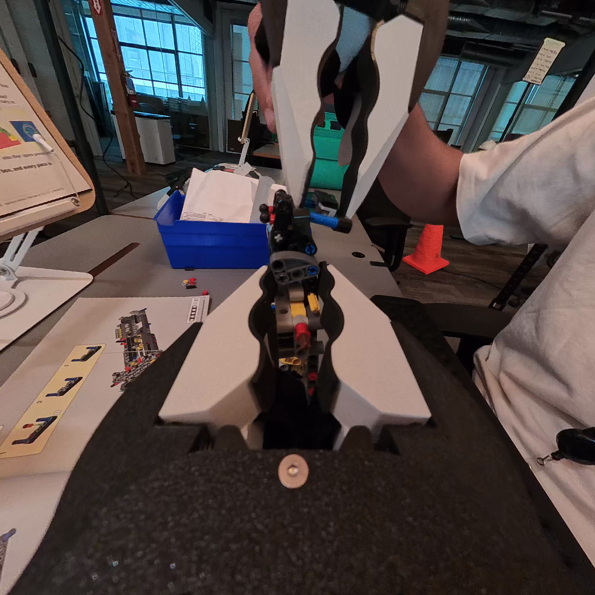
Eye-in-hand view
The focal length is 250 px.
Q: Work out whether the point at (209,447) or the point at (109,545) is the more distant one.
A: point at (209,447)
Q: The point at (73,99) is how far from the point at (400,198), in cm?
A: 72.4
Q: What's the camera's distance to the point at (400,198), in cm?
A: 37.0
Q: From this vantage point, how far off is the point at (73,99), in cm?
A: 54.4
Q: At what distance from the camera does the point at (469,379) appear, in cm?
A: 32.4
Q: how far is the point at (109,545) from the point at (209,447) in real life
In cm, please.
A: 2.4
Q: Along the viewing direction, how far away is the point at (577,555), in cm?
A: 18.9
